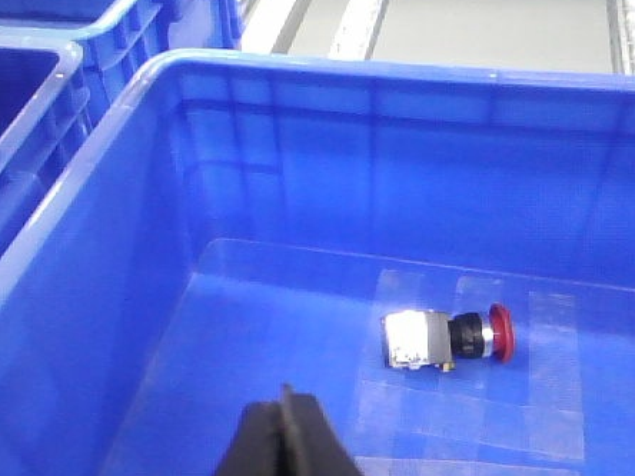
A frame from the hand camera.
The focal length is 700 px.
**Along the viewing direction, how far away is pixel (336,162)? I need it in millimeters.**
Approximately 474 mm

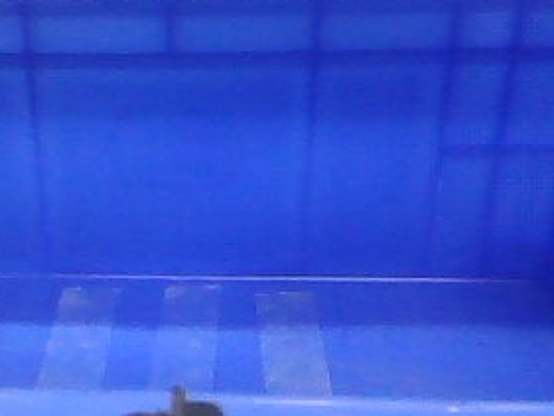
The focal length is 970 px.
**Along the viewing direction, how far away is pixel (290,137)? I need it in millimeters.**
Approximately 489 mm

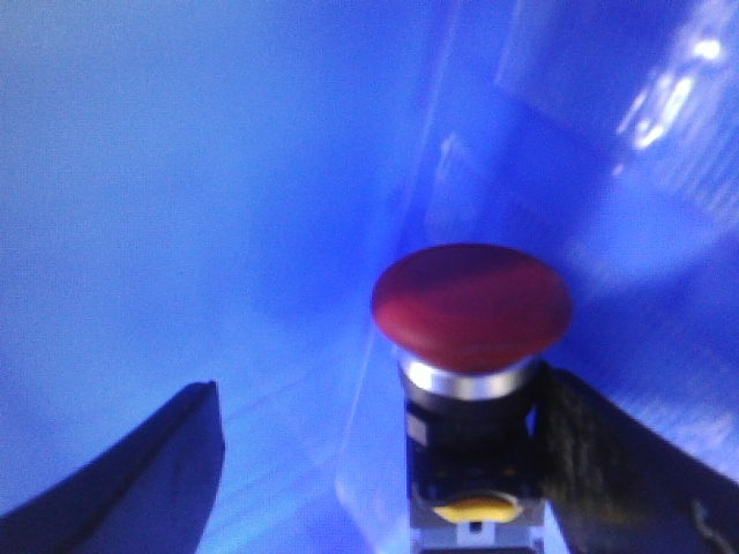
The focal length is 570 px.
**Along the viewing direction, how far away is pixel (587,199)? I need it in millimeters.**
Approximately 117 mm

